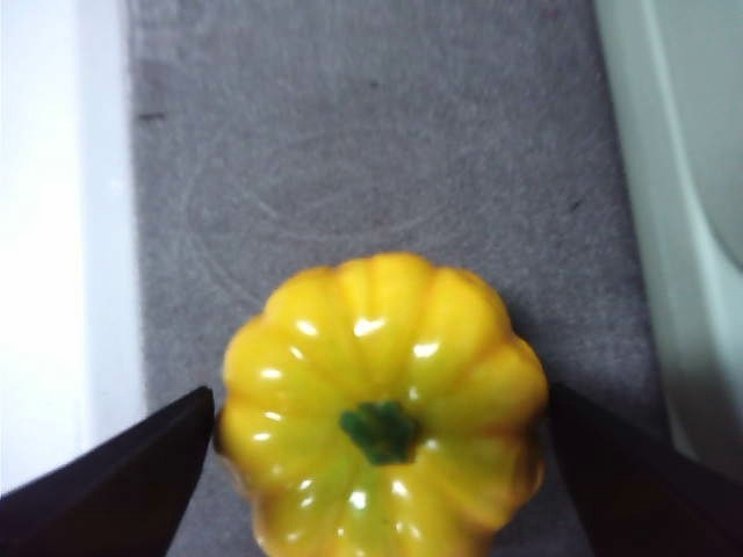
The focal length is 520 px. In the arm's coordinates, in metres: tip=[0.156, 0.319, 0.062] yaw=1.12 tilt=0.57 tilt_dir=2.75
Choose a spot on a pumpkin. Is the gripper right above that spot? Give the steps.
Pumpkin: at (395, 337)
Where the gripper would land: (384, 402)
Gap right in the picture ≈ 0.003 m
Gap up in the picture ≈ 0.015 m
Picture right, in the arm's axes = (cos(yaw), sin(yaw)) = (cos(1.12), sin(1.12)) = (0.436, 0.900)
Picture up, in the arm's axes = (-sin(yaw), cos(yaw)) = (-0.900, 0.436)
Move = gap right × picture right + gap up × picture up = 0.003 × (0.436, 0.900) + 0.015 × (-0.900, 0.436) = (-0.012, 0.009) m
Goal = tip + move = (0.156, 0.319) + (-0.012, 0.009) = (0.144, 0.328) m
Distance to move = √((-0.012)² + 0.009²) = 0.015 m
Lined up (within 0.02 m)? 0.015 < 0.02, so yes
